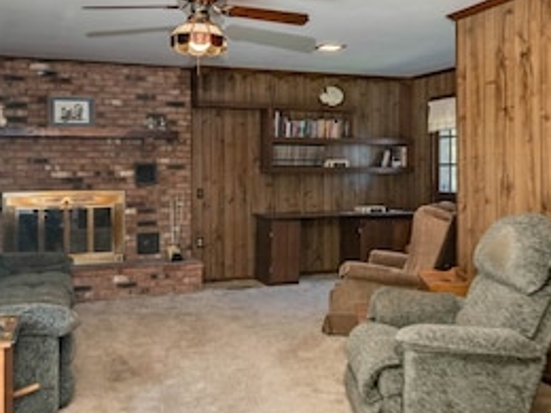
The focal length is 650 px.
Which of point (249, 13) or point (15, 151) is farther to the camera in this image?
point (15, 151)

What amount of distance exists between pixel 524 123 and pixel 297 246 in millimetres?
3500

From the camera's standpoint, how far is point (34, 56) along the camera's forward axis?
6.45 m

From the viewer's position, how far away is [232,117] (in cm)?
734

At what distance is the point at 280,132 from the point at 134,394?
4.28 meters

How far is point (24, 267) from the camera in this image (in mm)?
5288

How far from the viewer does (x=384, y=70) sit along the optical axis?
738 cm

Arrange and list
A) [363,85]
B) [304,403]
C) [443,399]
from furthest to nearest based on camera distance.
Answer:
[363,85] > [304,403] > [443,399]

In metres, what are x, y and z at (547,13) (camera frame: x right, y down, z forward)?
(1.61, -1.14, 3.76)

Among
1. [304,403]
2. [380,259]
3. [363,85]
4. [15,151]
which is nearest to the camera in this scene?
[304,403]

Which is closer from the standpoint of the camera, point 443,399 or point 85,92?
point 443,399

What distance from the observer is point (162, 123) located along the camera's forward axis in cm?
695

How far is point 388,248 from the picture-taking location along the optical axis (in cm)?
740

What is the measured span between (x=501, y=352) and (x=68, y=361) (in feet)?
7.34

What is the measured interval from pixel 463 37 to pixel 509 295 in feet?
7.47

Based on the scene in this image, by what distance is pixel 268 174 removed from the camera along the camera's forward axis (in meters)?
7.44

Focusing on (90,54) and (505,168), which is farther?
(90,54)

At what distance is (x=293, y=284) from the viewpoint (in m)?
7.01

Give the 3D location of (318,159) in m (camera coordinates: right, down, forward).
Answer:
(0.52, -0.55, 7.63)

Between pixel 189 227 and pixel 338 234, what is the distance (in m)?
1.79

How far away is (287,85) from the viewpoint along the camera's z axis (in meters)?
7.51

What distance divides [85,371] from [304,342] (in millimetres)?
1506

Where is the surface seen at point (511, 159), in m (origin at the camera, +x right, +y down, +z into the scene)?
(1.50, -0.30, 4.06)
